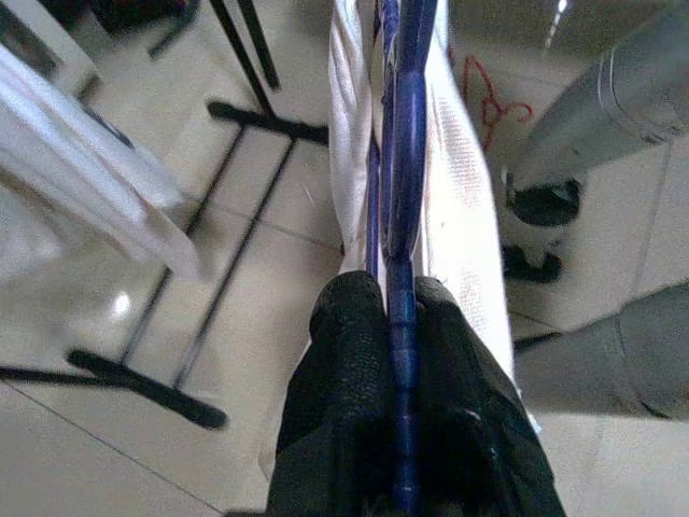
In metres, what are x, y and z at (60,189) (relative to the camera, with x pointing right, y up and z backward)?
(-0.295, 0.074, -0.444)

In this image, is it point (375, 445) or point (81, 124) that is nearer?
point (375, 445)

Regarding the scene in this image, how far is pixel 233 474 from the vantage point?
83.0 centimetres

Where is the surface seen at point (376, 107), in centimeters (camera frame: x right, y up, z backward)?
(1.0, 5.5, -15.7)

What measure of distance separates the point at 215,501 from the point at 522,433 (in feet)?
3.007

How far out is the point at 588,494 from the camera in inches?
30.27

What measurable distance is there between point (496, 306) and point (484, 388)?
6.5 centimetres

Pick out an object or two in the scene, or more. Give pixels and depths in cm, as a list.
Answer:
- blue bar [399,162]: 7.2 cm

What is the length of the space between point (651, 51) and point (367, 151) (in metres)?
0.322

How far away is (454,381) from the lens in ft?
0.203

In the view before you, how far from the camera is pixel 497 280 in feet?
0.418

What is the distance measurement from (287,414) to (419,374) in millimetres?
22

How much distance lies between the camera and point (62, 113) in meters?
0.382

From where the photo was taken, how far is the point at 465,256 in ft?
0.415

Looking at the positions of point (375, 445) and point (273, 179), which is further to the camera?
point (273, 179)

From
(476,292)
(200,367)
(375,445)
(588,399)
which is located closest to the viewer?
(375,445)

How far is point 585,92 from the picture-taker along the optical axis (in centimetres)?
41.1

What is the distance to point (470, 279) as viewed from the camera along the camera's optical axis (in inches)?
4.90
